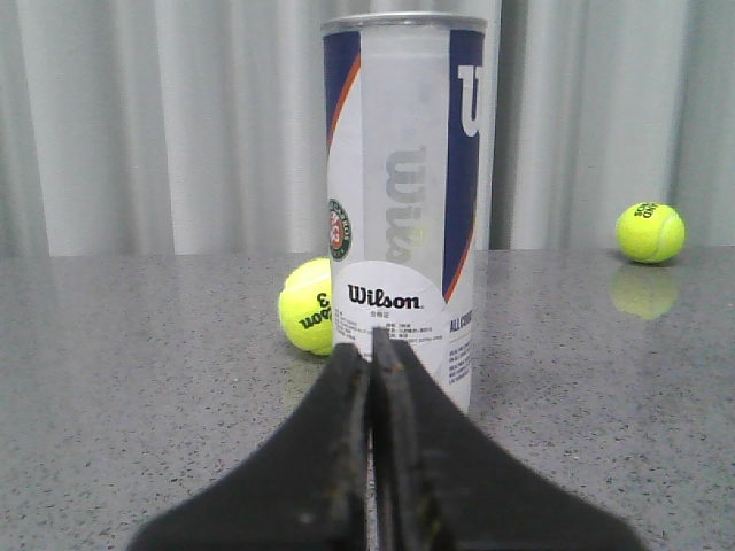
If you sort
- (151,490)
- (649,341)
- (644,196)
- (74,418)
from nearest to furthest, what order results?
(151,490), (74,418), (649,341), (644,196)

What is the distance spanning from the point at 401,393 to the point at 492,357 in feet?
1.038

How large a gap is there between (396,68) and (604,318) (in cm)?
32.2

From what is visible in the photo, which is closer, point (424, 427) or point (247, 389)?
point (424, 427)

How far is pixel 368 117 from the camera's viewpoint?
0.796ft

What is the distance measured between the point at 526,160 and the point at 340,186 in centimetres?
45.5

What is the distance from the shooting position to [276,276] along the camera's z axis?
583 mm

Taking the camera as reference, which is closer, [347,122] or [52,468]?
[347,122]

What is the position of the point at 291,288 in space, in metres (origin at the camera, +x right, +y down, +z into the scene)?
(-0.053, 0.027, 0.386)

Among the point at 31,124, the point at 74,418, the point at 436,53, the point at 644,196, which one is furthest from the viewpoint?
the point at 644,196

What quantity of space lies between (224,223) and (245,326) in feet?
0.836

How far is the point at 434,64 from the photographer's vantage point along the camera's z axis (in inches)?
9.22

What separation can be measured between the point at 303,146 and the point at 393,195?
16.15 inches

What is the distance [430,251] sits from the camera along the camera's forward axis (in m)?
0.255

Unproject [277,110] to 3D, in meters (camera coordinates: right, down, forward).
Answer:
(-0.103, -0.157, 0.637)

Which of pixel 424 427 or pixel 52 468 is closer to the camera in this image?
pixel 424 427

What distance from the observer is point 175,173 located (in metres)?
0.642

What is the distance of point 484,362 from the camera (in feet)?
1.281

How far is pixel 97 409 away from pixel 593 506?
33.5 centimetres

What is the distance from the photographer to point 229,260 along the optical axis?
646 mm

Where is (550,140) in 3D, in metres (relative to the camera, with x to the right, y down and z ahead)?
(0.213, -0.128, 0.661)

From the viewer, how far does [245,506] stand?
0.061m

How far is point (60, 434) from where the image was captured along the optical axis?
12.19 inches
